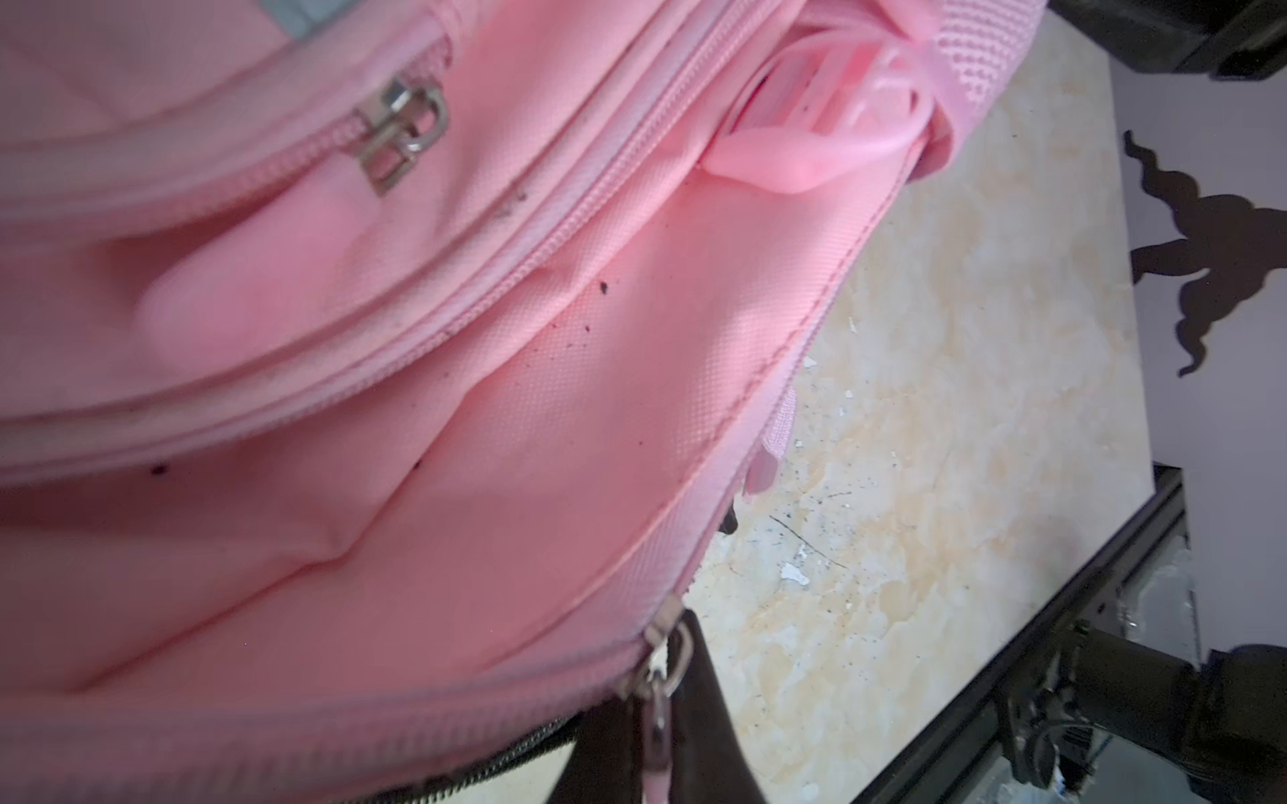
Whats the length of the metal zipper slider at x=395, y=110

18 millimeters.

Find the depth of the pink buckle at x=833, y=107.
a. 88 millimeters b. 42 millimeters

a

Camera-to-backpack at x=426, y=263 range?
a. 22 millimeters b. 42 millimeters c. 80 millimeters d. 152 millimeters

c

